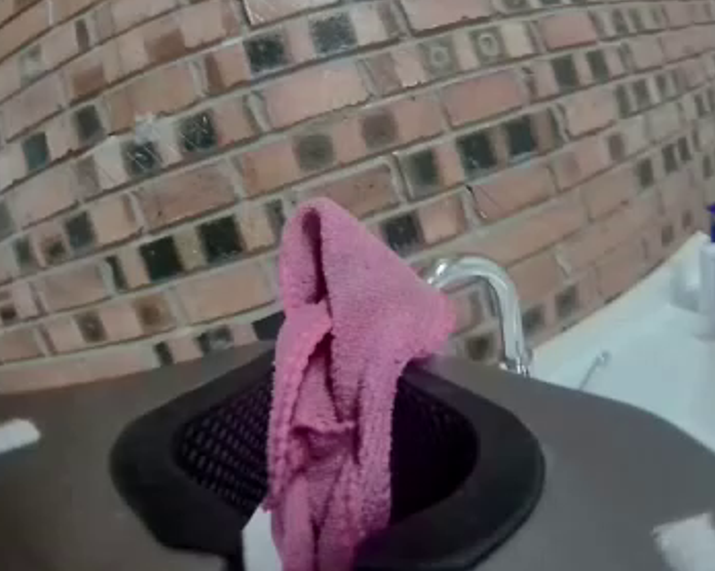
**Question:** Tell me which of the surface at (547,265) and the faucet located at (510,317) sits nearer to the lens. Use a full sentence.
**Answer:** The surface at (547,265) and the faucet located at (510,317) differ in depth, and the closer of them is the faucet located at (510,317).

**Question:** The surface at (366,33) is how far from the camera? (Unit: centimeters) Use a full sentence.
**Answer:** From where the picture was taken, the surface at (366,33) is about 25.8 cm away.

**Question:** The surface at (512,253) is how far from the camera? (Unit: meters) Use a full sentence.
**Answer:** From the lens, the surface at (512,253) is about 0.371 m away.

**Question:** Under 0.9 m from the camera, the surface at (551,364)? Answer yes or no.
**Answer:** Yes.

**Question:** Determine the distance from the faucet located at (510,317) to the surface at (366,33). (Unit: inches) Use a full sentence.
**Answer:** The segment joining the faucet located at (510,317) and the surface at (366,33) has a length of 13.3 in.

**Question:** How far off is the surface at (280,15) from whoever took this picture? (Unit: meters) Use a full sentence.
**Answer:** The depth of the surface at (280,15) is 0.237 m.

